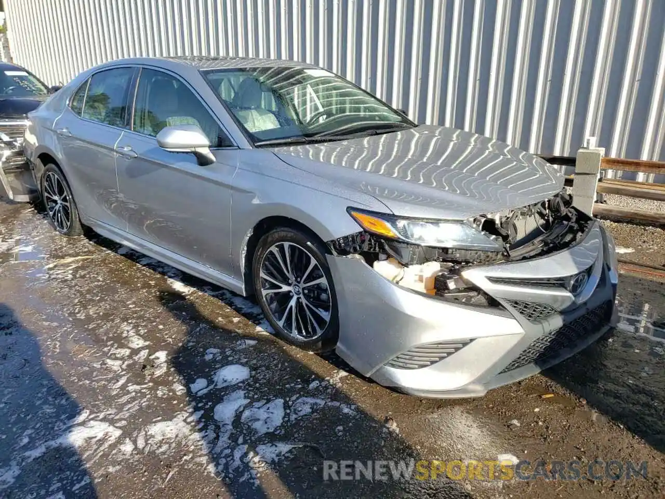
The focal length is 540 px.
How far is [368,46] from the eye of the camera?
740 cm

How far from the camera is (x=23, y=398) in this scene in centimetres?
288

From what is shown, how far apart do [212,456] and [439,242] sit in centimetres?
143

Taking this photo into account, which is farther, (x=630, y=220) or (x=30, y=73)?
(x=30, y=73)

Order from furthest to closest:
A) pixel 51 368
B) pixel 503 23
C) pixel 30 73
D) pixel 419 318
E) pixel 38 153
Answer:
1. pixel 30 73
2. pixel 503 23
3. pixel 38 153
4. pixel 51 368
5. pixel 419 318

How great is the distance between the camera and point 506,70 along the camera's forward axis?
6.31 m

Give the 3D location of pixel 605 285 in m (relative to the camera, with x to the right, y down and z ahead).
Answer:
(1.48, 0.20, 2.92)

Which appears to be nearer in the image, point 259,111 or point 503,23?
point 259,111

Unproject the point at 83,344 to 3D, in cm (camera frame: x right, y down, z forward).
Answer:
(-158, 61, 343)

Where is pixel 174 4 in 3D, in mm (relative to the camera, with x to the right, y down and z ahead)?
(-2880, -4475, 9844)

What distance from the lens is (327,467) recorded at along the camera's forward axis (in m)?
2.37

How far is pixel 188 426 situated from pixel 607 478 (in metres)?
1.91

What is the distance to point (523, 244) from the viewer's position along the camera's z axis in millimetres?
2859

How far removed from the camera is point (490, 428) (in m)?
2.61

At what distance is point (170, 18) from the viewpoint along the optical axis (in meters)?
10.0

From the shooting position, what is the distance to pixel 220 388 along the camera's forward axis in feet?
9.61

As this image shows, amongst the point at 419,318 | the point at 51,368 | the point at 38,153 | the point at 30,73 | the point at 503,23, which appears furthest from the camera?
the point at 30,73

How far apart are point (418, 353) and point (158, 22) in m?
9.94

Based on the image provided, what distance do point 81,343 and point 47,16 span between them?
514 inches

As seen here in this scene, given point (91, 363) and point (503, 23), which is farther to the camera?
point (503, 23)

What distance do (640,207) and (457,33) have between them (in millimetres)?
2911

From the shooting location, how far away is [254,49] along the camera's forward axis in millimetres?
8875

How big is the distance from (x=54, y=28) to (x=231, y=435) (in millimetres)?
13965
